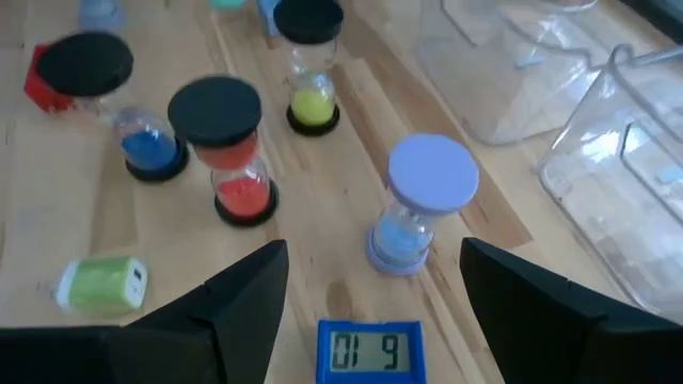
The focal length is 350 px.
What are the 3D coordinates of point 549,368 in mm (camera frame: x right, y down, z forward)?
(40, 35, 68)

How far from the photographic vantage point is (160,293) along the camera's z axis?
222mm

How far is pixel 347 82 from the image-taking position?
334 millimetres

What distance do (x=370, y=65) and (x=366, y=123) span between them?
7.8cm

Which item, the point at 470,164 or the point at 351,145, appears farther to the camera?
the point at 351,145

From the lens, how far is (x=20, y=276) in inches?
8.71

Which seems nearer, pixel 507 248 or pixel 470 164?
pixel 470 164

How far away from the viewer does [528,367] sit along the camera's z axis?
74 millimetres

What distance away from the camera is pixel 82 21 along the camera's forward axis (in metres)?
0.343

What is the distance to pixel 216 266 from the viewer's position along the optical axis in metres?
0.234

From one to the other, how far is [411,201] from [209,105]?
0.113 m

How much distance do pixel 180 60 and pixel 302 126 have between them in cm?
15.1

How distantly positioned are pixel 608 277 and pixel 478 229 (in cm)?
9.7

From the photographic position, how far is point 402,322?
21.1 cm

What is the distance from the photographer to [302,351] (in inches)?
8.27

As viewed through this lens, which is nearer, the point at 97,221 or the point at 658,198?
the point at 658,198

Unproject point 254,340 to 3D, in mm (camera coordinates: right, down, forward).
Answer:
(-21, 33, 77)

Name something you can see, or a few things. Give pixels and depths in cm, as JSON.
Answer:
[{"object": "lavender hourglass", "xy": [419, 203], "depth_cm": 15.8}, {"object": "blue timer", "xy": [371, 349], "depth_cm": 20.2}]
